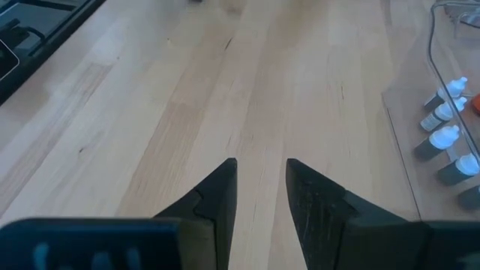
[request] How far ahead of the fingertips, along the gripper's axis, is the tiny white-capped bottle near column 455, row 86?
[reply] 6.6 inches.
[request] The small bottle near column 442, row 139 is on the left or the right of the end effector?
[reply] Looks like right.
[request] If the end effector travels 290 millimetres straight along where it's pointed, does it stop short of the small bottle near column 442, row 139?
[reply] no
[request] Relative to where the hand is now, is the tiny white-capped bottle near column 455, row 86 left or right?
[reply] For the tiny white-capped bottle near column 455, row 86, it's right.
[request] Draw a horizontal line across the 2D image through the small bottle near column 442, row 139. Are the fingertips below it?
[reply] Yes.
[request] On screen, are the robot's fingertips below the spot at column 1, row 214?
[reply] No.
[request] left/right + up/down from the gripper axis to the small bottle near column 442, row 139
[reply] Go 7.3 inches right and 1.1 inches down.
